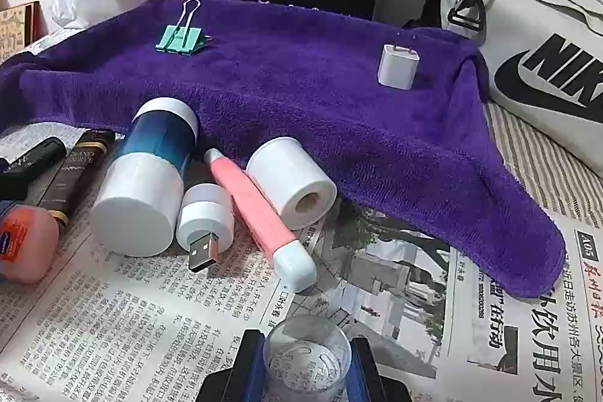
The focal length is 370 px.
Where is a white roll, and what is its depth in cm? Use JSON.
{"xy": [289, 178], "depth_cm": 14.8}
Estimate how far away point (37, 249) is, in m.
0.12
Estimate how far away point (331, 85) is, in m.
0.25
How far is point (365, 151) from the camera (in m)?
0.16
